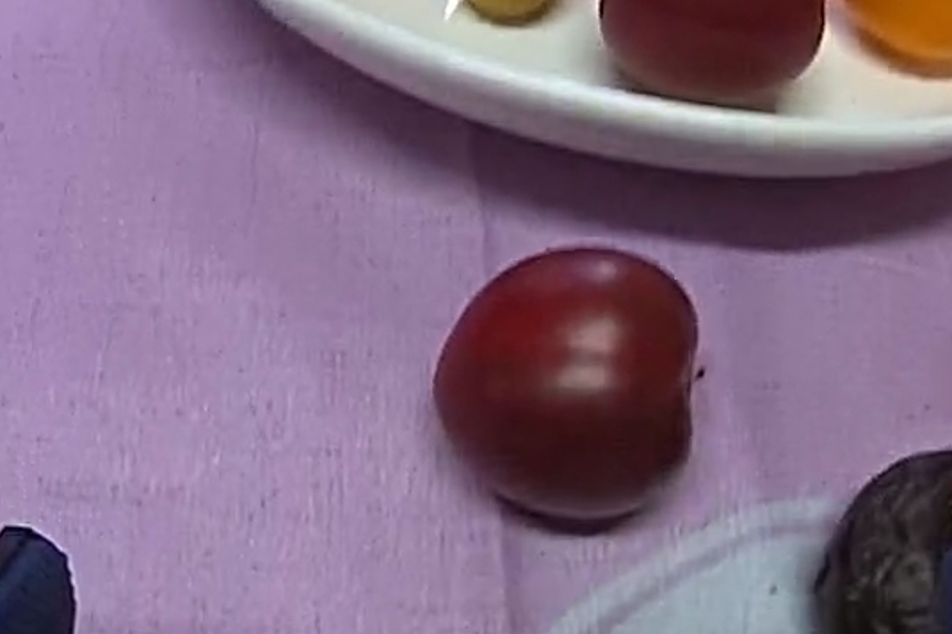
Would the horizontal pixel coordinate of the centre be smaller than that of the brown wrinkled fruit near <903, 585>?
yes
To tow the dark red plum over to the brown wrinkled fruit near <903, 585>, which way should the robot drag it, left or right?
right
